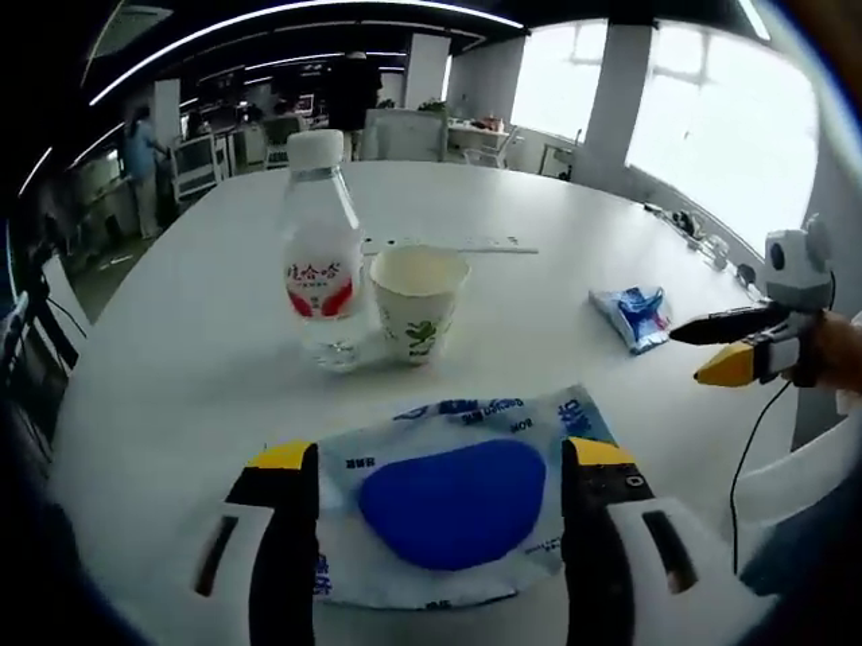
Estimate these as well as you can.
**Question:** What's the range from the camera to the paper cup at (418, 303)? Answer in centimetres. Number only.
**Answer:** 18.3

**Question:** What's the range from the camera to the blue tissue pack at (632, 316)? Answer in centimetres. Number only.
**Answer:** 30.0

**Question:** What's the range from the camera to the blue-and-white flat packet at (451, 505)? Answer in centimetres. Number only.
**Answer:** 13.4

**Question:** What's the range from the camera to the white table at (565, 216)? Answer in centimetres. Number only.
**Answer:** 60.6

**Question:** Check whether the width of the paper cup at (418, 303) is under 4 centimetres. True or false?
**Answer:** False.

